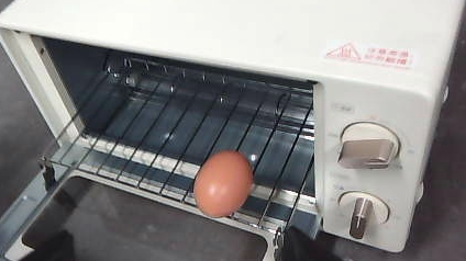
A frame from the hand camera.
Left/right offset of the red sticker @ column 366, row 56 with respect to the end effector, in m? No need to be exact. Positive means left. -0.12
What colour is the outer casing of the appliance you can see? The casing is white.
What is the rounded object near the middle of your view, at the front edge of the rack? A brown egg.
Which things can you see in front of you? I can see a white toaster oven with its door open, a wire rack, two control knobs, a red warning label and a brown egg on a dark surface.
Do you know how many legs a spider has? A spider has eight legs.
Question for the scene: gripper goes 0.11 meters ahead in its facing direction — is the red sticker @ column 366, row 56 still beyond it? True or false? true
